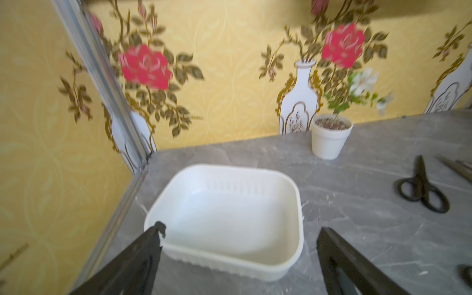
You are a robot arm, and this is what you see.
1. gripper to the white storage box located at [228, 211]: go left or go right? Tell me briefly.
Left.
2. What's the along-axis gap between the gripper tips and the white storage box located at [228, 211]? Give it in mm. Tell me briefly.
182 mm or so.
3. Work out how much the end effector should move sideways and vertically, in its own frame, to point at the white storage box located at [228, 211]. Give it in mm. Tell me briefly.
Shift 17 mm to the left and 184 mm down.
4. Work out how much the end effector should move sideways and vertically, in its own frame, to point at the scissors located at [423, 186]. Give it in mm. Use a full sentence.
The gripper should go 374 mm to the right and 134 mm down.
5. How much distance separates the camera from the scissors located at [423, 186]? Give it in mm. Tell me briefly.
Roughly 330 mm from the viewpoint.
